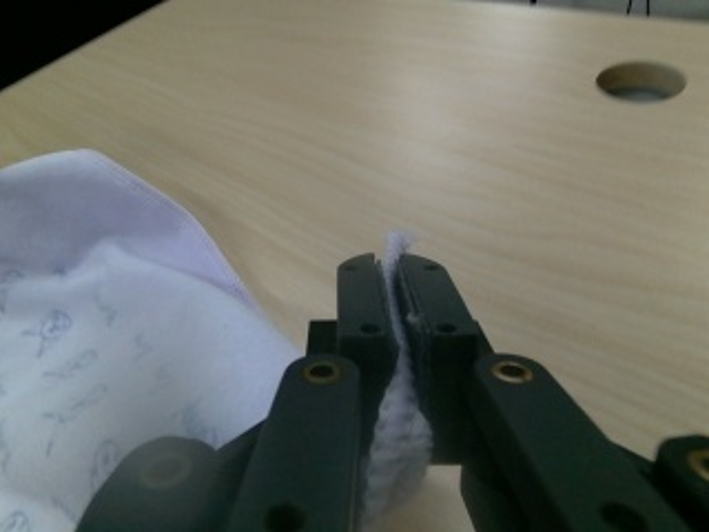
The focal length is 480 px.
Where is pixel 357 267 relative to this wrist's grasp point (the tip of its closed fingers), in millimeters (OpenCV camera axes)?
(-6, -6, -4)

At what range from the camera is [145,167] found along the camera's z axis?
347mm

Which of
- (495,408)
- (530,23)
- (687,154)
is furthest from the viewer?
(530,23)

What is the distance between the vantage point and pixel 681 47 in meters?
0.32

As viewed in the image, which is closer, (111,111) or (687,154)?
(687,154)

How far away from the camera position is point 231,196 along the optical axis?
1.002ft

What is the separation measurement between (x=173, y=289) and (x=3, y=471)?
0.09m

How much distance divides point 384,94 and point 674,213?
20.3 centimetres

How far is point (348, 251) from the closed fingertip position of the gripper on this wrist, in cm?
14.3

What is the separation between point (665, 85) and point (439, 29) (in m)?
0.18

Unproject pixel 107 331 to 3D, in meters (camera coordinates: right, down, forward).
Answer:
(-0.112, 0.030, 0.216)

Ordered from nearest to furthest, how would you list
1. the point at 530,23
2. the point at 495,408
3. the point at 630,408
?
the point at 495,408
the point at 630,408
the point at 530,23

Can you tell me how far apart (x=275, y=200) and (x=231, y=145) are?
0.264 feet

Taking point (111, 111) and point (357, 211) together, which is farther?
point (111, 111)

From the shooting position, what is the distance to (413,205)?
0.878 ft

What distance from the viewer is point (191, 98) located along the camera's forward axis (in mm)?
404

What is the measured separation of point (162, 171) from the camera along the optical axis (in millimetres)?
339

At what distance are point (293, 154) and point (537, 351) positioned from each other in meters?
0.20

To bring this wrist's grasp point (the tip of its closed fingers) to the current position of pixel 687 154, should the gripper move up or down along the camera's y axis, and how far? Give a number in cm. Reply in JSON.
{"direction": "up", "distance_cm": 6.5}

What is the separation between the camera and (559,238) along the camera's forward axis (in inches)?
9.23

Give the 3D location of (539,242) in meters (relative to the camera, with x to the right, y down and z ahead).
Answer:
(0.089, -0.011, 0.235)

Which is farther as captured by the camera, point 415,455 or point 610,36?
point 610,36

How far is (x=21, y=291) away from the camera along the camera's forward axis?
24.1 cm

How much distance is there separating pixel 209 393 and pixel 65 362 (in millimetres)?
76

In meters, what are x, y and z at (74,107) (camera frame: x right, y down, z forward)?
(-0.260, -0.147, 0.438)

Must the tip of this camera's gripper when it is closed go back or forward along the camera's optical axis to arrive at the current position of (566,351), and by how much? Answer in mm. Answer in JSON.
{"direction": "forward", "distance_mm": 83}

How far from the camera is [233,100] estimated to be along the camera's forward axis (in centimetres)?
38.6
